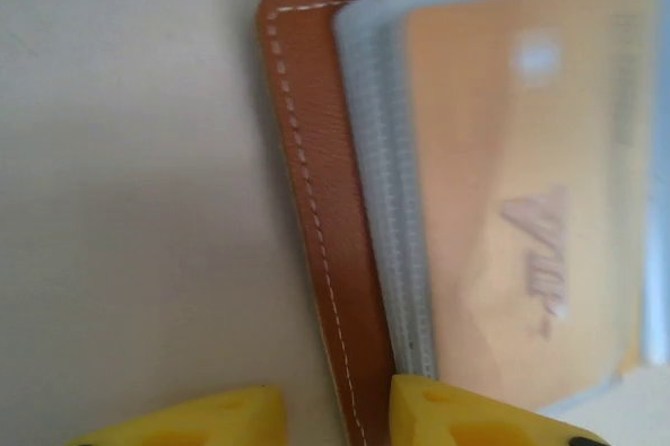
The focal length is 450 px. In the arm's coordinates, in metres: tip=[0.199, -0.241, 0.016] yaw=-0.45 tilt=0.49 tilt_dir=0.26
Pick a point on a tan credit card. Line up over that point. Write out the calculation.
Tan credit card: pixel (530, 85)
Going straight down, the gripper lands at: (331, 396)
Gap right in the picture ≈ 0.041 m
Gap up in the picture ≈ 0.063 m
Picture right, in the arm's axes = (cos(yaw), sin(yaw)) = (cos(-0.45), sin(-0.45)) = (0.900, -0.435)
Picture up, in the arm's axes = (-sin(yaw), cos(yaw)) = (0.435, 0.900)
Move = gap right × picture right + gap up × picture up = 0.041 × (0.900, -0.435) + 0.063 × (0.435, 0.900) = (0.064, 0.039) m
Target = tip + move = (0.199, -0.241) + (0.064, 0.039) = (0.263, -0.202) m
Distance to move = √(0.064² + 0.039²) = 0.075 m
Lined up before the move (within 0.02 m)? 0.075 ≥ 0.02, so no
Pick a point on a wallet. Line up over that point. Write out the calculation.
Wallet: pixel (294, 16)
Going straight down, the gripper lands at: (331, 396)
Gap right in the picture ≈ -0.008 m
Gap up in the picture ≈ 0.073 m
Picture right, in the arm's axes = (cos(yaw), sin(yaw)) = (cos(-0.45), sin(-0.45)) = (0.900, -0.435)
Picture up, in the arm's axes = (-sin(yaw), cos(yaw)) = (0.435, 0.900)
Move = gap right × picture right + gap up × picture up = -0.008 × (0.900, -0.435) + 0.073 × (0.435, 0.900) = (0.025, 0.069) m
Target = tip + move = (0.199, -0.241) + (0.025, 0.069) = (0.224, -0.172) m
Distance to move = √(0.025² + 0.069²) = 0.073 m
Lined up before the move (within 0.02 m)? 0.073 ≥ 0.02, so no
